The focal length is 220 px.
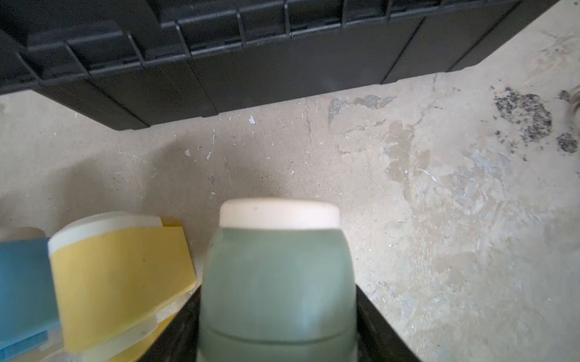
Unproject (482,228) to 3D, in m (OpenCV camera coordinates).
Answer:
(0.172, 0.040, 0.204)

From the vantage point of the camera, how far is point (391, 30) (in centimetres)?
15.1

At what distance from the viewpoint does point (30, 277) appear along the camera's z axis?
0.128 meters

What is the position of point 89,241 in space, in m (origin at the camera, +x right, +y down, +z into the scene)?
(-0.109, 0.031, 0.114)

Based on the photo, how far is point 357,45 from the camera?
15.8 cm

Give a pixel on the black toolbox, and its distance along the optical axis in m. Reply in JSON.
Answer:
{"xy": [241, 67], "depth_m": 0.155}

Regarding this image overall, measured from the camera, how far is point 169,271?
152mm

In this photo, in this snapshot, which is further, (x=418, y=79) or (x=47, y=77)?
(x=418, y=79)

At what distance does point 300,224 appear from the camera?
0.227ft

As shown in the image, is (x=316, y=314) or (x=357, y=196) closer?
(x=316, y=314)

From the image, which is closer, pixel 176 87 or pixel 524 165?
pixel 176 87

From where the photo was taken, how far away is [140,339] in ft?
0.391

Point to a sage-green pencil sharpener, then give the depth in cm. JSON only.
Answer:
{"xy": [278, 279], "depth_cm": 6.3}

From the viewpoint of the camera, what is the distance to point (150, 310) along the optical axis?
0.124 m

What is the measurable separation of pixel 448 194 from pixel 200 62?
234 mm

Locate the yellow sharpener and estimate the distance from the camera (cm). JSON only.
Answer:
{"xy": [116, 279], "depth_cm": 11.6}

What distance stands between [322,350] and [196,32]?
14.5cm

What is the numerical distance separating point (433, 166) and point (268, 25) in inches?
7.46

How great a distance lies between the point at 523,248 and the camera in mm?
201

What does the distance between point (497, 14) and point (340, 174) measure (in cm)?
15.5
